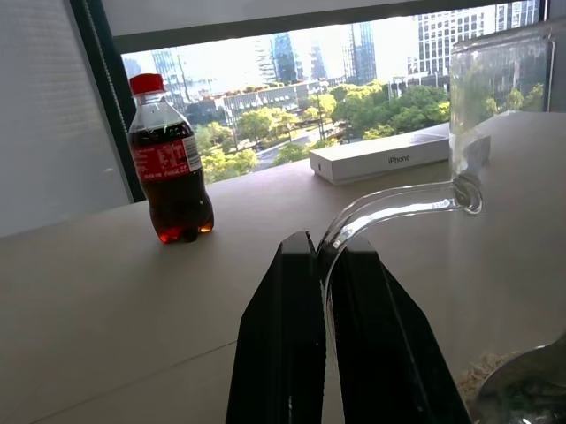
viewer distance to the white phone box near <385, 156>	18 inches
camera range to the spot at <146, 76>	12 inches
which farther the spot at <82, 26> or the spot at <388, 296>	the spot at <82, 26>
